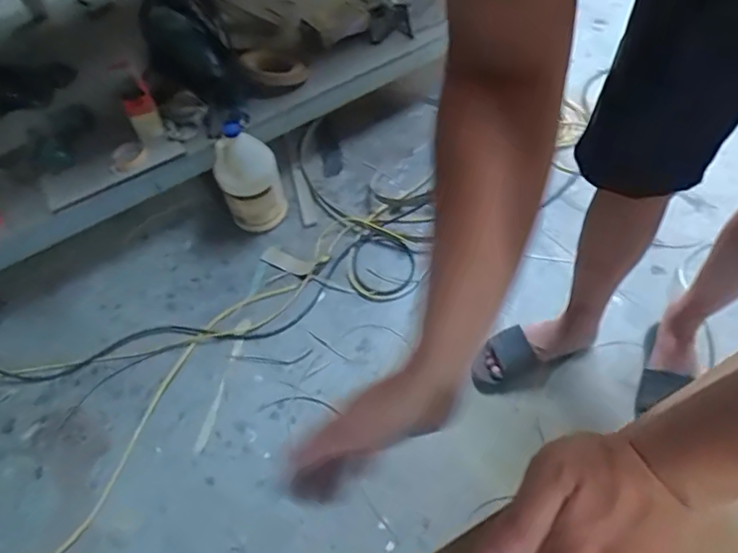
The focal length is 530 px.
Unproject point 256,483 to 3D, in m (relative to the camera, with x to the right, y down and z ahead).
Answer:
(-0.220, 0.403, 1.020)

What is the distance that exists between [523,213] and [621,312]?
109.8 centimetres

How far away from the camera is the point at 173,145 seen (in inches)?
50.63

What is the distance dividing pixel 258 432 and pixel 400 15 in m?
1.268

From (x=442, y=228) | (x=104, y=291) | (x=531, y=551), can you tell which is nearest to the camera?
(x=531, y=551)

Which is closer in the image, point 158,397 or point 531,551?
point 531,551

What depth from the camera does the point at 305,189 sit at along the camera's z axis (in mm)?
1514

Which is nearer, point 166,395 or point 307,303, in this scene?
point 166,395

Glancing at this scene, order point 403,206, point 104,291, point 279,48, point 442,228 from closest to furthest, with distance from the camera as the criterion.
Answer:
point 442,228 → point 104,291 → point 403,206 → point 279,48

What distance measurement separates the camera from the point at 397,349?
3.838 ft

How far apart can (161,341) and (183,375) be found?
112 millimetres

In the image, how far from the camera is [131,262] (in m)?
1.302

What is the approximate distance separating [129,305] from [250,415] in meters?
0.427

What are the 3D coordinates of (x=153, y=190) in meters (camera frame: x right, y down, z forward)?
(-0.525, -0.209, 1.265)

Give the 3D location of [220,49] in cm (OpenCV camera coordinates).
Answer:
(-41.8, -63.7, 146.5)

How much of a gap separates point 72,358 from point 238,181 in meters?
0.561

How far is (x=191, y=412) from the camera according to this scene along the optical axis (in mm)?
1110

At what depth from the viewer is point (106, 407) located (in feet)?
3.719

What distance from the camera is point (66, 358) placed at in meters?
1.178

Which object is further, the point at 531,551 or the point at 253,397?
the point at 253,397

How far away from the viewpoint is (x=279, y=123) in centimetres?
138.7

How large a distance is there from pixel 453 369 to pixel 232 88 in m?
1.238

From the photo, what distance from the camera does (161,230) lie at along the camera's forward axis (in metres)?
1.386
